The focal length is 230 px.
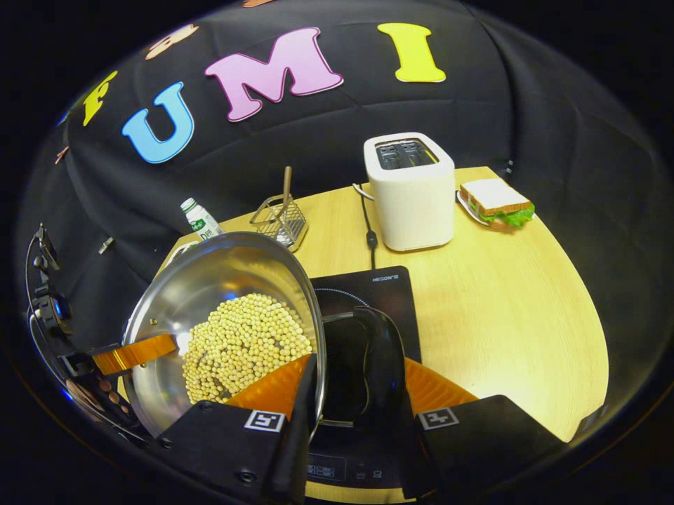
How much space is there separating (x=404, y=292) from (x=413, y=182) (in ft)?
0.53

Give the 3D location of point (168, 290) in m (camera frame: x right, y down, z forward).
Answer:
(-0.216, 0.052, 0.223)

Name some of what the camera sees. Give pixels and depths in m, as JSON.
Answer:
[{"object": "steel pot", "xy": [213, 281], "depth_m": 0.241}, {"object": "black induction cooktop", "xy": [389, 294], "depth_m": 0.278}, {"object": "sandwich", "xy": [498, 203], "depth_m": 0.310}, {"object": "white toaster", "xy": [410, 189], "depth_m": 0.276}]

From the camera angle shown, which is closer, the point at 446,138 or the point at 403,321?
the point at 403,321

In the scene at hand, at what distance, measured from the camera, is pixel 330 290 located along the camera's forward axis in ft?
1.04

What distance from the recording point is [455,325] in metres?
0.26

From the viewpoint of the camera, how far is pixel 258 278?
0.22m

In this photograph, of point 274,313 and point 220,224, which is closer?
point 274,313

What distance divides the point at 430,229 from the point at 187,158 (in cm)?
85.0

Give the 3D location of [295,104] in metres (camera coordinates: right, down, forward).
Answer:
(-0.135, -0.518, 0.541)

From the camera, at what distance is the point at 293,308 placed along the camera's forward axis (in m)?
0.20

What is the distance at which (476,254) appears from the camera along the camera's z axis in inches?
12.62

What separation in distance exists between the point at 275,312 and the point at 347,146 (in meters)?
0.65

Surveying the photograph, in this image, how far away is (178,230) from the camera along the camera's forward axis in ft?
2.73

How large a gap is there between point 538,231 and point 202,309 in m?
0.56

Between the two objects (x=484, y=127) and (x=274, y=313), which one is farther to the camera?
(x=484, y=127)

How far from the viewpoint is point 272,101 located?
0.53m

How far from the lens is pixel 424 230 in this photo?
1.082 feet
